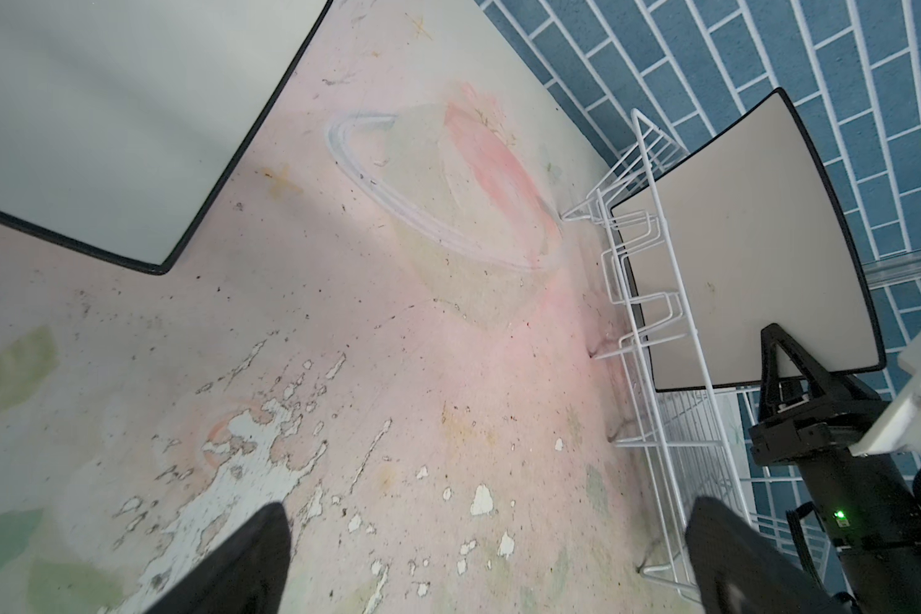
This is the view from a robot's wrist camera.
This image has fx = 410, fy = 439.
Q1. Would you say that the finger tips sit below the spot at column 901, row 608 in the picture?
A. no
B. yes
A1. A

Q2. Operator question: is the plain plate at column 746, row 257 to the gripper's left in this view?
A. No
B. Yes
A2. A

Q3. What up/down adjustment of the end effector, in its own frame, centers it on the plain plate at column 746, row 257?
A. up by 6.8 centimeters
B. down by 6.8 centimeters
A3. B

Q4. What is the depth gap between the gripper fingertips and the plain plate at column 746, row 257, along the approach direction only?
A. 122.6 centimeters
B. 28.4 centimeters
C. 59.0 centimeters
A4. B

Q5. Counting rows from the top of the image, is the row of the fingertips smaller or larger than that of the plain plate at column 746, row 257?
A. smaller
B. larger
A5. B

